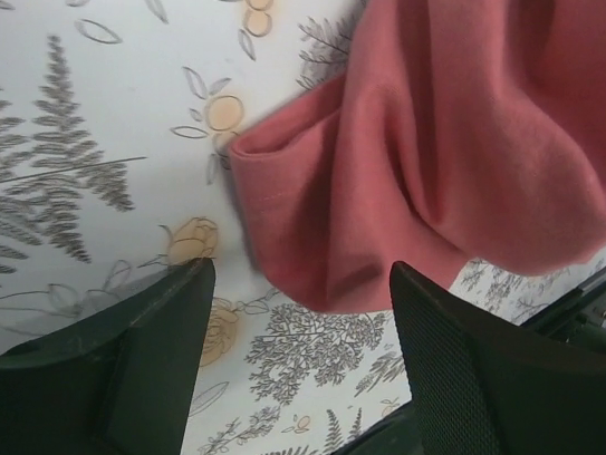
Prompt: Is the pink hem @ (321, 268) more than 7 cm from where the picture was taken? Answer yes or no.
Response: Yes

Prompt: Not the pixel distance, the real one: how far is the spot at pixel (398, 112) from the pink hem @ (321, 268)?
Response: Approximately 6.3 cm

Prompt: Please report how much more distance separates the camera from the spot at pixel (50, 125) than from the spot at pixel (60, 336).
Response: Approximately 2.7 cm

Prompt: What's the distance to the spot at pixel (523, 134) from the camera position?
Response: Approximately 13.8 cm

